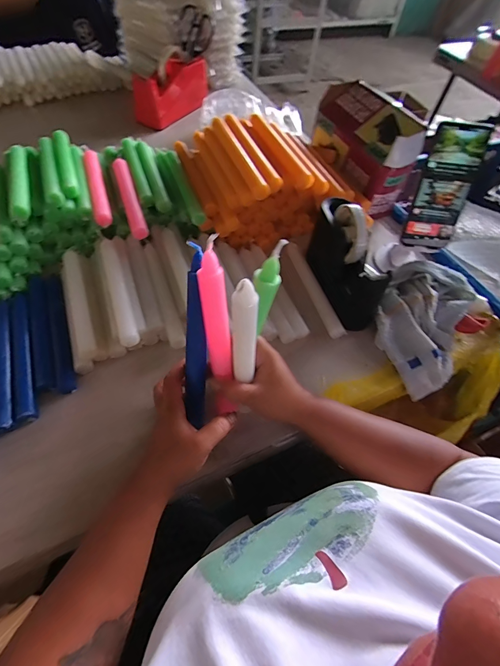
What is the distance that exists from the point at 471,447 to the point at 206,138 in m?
0.670

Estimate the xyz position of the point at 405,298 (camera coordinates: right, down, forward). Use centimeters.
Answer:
(23.1, -5.1, 49.5)

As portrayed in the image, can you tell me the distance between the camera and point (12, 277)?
483mm

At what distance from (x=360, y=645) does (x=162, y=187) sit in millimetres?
594

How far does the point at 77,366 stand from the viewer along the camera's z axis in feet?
1.391

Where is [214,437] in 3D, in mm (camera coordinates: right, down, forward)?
(-35, 102, 318)

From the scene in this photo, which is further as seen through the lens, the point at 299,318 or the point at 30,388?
the point at 299,318

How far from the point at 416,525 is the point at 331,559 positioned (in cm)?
6.7

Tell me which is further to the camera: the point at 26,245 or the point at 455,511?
the point at 26,245

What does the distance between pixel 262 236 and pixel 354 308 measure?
20.5cm

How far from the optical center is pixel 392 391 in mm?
454

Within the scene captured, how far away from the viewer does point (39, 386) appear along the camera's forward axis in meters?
0.404

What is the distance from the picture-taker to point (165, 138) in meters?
0.823

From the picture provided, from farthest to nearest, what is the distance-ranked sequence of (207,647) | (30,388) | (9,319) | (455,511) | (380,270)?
1. (380,270)
2. (9,319)
3. (30,388)
4. (455,511)
5. (207,647)

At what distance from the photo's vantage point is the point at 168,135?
818 mm

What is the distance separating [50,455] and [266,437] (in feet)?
0.827

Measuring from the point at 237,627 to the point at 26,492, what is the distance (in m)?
0.279

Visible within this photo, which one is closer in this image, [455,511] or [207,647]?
[207,647]

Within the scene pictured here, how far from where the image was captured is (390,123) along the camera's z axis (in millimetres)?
599

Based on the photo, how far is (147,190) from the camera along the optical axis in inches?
21.45

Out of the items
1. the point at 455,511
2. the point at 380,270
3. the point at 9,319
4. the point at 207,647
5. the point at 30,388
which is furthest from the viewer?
the point at 380,270

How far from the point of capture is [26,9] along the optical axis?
1025 millimetres

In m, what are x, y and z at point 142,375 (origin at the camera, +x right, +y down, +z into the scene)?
(-0.142, 0.057, 0.436)
